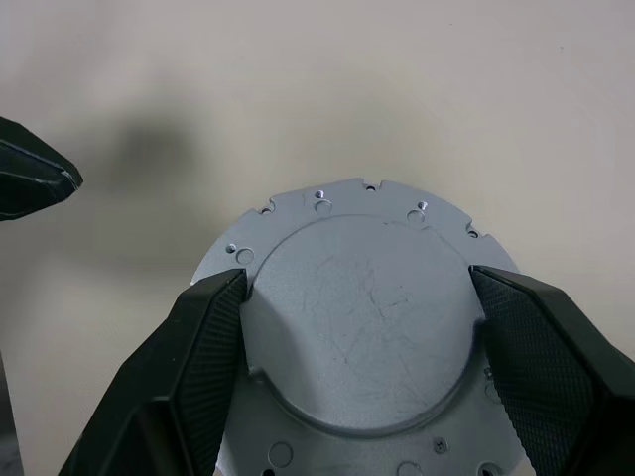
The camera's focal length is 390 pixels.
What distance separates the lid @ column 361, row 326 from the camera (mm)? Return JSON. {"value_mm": 89}
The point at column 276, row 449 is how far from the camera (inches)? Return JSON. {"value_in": 3.1}
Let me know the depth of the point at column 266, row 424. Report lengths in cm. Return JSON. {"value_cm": 8.1}
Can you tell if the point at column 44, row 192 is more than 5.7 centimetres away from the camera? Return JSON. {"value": true}
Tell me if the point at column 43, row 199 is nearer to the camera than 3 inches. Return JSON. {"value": false}
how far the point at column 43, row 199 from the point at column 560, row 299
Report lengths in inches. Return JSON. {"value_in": 5.2}
